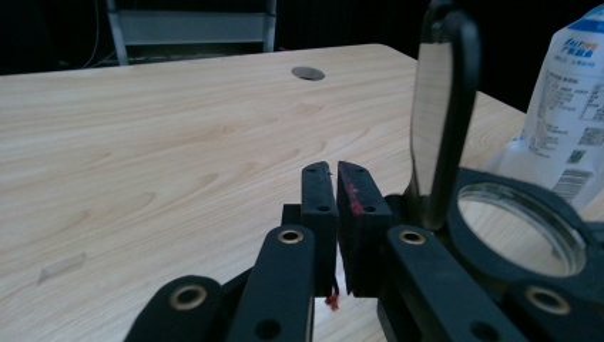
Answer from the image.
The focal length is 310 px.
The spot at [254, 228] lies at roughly 22 cm from the camera.
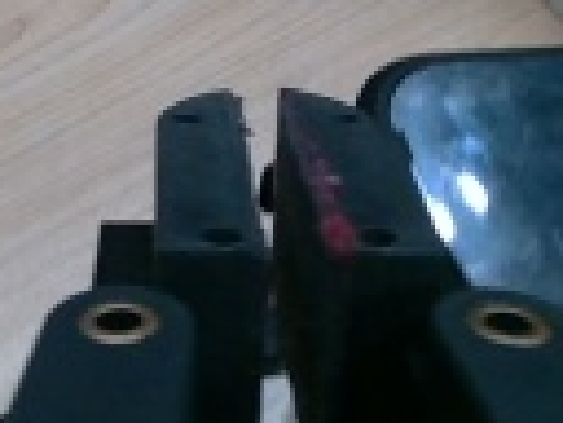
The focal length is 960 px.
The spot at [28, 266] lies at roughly 22 cm from the camera.
